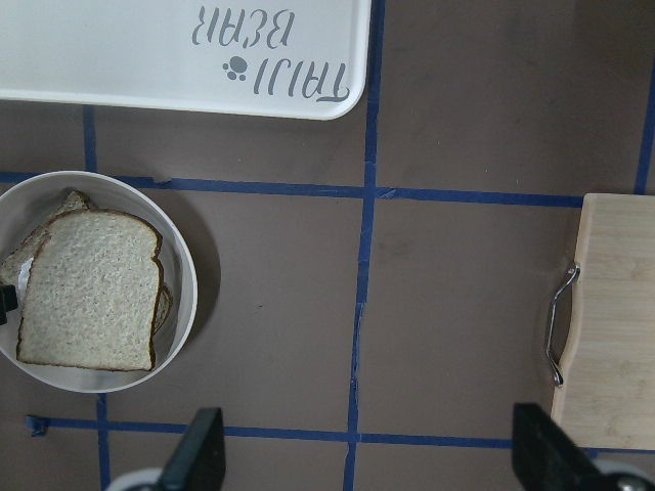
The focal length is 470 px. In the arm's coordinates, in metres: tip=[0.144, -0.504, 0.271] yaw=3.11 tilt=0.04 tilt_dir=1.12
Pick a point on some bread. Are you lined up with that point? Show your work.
Bread: at (96, 276)
Spot straight below the gripper: (349, 270)
Offset right in the image ≈ -0.211 m
Offset up in the image ≈ 0.004 m
Image right, in the arm's axes = (cos(yaw), sin(yaw)) = (cos(3.11), sin(3.11)) = (-1.000, 0.032)
Image up, in the arm's axes = (-sin(yaw), cos(yaw)) = (-0.032, -1.000)
Move = offset right · image right + offset up · image up = -0.211 · (-1.000, 0.032) + 0.004 · (-0.032, -1.000) = (0.211, -0.011) m
New position = tip + move = (0.144, -0.504) + (0.211, -0.011) = (0.355, -0.515) m
Length of the move = √(0.211² + (-0.011)²) = 0.211 m
Lined up (within 0.02 m)? 0.211 ≥ 0.02, so no
